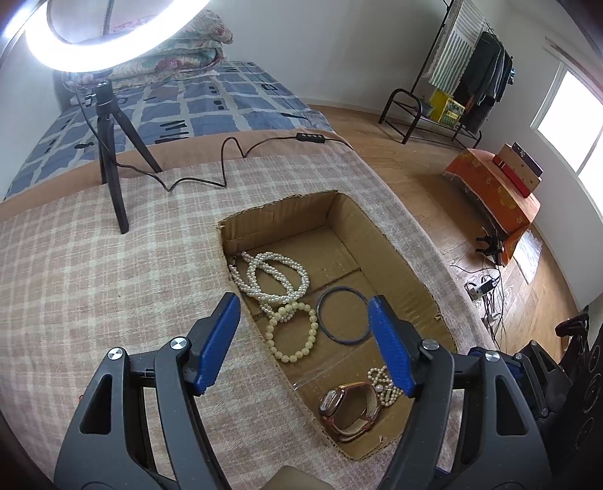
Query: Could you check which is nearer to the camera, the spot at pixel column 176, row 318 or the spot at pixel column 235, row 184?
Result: The spot at pixel column 176, row 318.
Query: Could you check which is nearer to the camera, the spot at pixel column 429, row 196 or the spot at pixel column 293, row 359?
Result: The spot at pixel column 293, row 359.
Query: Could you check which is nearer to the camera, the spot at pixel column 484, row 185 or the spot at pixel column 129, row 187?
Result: The spot at pixel column 129, row 187.
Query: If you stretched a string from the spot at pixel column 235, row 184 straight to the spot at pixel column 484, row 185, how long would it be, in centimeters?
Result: roughly 152.8 cm
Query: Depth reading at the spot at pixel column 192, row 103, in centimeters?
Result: Close to 56.2 cm.
